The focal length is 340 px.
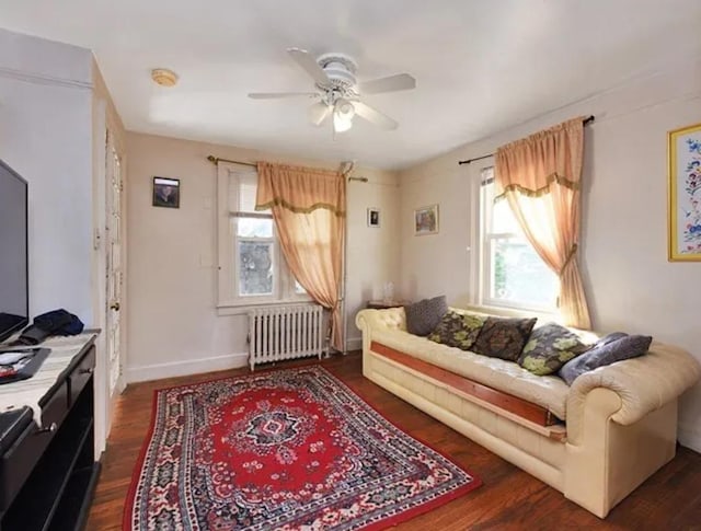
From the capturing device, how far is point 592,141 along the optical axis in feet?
8.57

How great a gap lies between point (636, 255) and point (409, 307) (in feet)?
6.21

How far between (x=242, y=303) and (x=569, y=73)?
11.4 ft

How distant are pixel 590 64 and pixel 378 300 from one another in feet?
10.3

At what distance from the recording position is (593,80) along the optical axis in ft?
7.72

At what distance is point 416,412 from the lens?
275 centimetres

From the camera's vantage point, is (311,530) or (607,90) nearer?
(311,530)

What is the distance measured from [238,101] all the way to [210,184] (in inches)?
48.9

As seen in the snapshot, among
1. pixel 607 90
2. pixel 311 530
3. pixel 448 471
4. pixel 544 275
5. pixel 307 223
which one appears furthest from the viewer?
pixel 307 223

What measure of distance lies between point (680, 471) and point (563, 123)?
2429 mm

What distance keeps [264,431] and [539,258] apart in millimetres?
2649

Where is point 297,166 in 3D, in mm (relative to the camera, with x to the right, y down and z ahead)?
(-618, -1147, 3998)

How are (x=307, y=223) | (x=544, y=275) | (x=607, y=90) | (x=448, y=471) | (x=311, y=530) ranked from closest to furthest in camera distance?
(x=311, y=530)
(x=448, y=471)
(x=607, y=90)
(x=544, y=275)
(x=307, y=223)

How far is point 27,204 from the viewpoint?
1795mm

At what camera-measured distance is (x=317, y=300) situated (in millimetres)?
4113

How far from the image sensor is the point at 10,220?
152 cm

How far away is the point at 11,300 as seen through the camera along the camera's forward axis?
59.7 inches

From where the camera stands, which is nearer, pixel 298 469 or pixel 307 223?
pixel 298 469

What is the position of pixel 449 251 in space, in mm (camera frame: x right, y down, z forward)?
(1123, -161, 3893)

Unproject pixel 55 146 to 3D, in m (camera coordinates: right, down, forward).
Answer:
(-1.63, -0.66, 1.89)

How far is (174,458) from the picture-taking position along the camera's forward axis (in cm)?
209

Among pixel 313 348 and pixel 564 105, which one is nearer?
pixel 564 105

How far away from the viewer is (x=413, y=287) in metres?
4.46
